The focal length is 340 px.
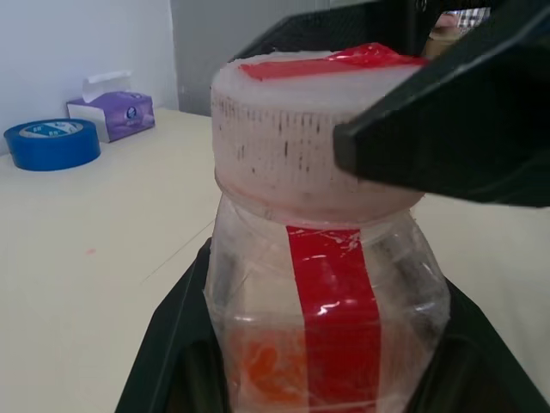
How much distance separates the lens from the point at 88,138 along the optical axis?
0.532 meters

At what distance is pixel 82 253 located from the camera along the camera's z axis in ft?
1.098

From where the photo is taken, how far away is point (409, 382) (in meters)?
0.062

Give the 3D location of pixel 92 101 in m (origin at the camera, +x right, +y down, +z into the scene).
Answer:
(-0.331, -0.188, 0.605)

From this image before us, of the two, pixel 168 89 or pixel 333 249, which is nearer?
pixel 333 249

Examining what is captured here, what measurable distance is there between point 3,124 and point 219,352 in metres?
0.663

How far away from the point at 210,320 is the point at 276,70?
0.047 m

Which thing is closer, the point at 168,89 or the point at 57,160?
the point at 57,160

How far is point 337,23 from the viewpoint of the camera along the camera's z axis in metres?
0.089

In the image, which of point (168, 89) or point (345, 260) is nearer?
point (345, 260)

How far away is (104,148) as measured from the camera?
592mm

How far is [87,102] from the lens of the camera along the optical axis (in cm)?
60.5

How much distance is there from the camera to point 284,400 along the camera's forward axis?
0.061 meters

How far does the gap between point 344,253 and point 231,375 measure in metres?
0.031

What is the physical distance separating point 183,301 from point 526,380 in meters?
0.060

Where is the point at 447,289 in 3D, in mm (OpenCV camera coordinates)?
(33, 16, 66)

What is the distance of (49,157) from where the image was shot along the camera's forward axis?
497 mm
